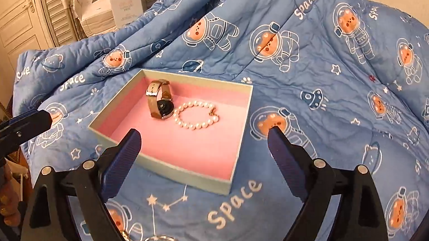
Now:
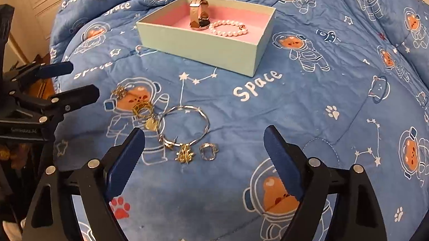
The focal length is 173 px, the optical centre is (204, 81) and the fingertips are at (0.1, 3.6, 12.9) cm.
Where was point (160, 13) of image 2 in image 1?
[112, 106]
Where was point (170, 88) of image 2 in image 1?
[140, 215]
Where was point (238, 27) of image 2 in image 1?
[208, 110]
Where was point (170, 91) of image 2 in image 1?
[142, 220]
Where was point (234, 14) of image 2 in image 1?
[202, 93]
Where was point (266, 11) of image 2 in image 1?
[241, 88]
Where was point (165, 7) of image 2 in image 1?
[118, 90]
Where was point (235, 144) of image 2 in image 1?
out of view
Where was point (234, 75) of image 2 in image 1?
[207, 195]
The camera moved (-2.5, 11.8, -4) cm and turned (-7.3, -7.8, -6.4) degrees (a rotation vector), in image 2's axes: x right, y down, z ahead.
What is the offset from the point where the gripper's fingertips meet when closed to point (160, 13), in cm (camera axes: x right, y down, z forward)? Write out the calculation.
In image 1: (112, 106)
Lens distortion: too large to triangulate
Estimated depth ≈ 30.1 cm
Right of the camera ≈ -8.4 cm
Down from the camera ≈ -12.8 cm
Offset = (right, down, depth) − fingertips = (-8.4, -12.8, 30.1) − (0.1, 3.6, 12.9) = (-8.5, -16.4, 17.2) cm
Between the fingers? no
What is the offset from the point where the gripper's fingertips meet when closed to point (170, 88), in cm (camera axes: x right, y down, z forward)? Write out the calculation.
In image 1: (140, 215)
Lens distortion: too large to triangulate
Estimated depth ≈ 21.0 cm
Right of the camera ≈ -4.3 cm
Down from the camera ≈ 0.9 cm
Offset = (right, down, depth) − fingertips = (-4.3, 0.9, 21.0) − (0.1, 3.6, 12.9) = (-4.4, -2.7, 8.1) cm
Between the fingers? no
